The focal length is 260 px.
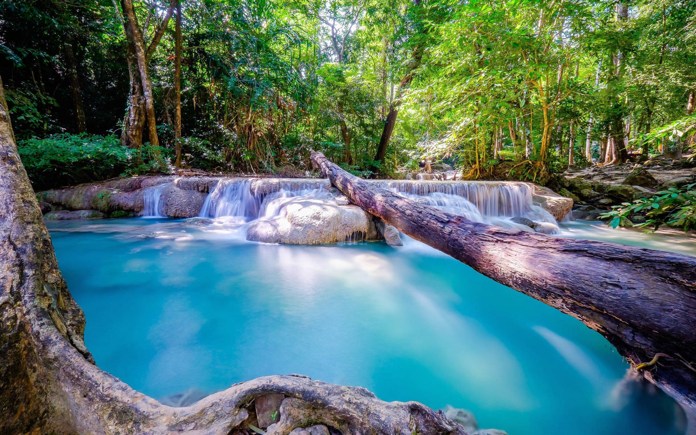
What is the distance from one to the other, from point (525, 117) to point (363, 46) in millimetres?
7405

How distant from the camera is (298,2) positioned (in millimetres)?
9570

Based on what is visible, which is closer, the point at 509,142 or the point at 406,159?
the point at 406,159

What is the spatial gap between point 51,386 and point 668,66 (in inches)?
443

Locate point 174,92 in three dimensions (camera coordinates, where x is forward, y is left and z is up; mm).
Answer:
(8086, 5402, 3901)

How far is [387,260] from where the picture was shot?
160 inches

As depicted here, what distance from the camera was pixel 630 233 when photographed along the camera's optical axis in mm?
5875

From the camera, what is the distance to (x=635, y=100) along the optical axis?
24.6ft

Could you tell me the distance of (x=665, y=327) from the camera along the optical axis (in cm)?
95

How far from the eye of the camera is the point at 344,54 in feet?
38.8

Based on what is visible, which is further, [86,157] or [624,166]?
[624,166]

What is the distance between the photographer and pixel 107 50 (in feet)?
27.8

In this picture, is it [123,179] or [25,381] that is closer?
[25,381]

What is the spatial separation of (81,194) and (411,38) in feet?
34.1

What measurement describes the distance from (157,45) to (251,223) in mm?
6219

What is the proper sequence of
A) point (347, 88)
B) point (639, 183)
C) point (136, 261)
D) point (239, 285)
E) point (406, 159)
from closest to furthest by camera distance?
point (239, 285) → point (136, 261) → point (639, 183) → point (347, 88) → point (406, 159)

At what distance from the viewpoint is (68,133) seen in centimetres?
609

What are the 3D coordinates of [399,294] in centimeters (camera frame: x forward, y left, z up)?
(298, -59, -89)

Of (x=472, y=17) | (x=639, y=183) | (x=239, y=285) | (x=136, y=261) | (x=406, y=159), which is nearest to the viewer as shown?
(x=239, y=285)

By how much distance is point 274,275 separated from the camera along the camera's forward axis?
131 inches

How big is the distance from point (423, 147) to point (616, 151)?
11033 millimetres

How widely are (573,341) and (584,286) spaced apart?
4.90 ft

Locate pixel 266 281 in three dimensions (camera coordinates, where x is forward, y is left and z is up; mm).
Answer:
(3135, 987, -777)
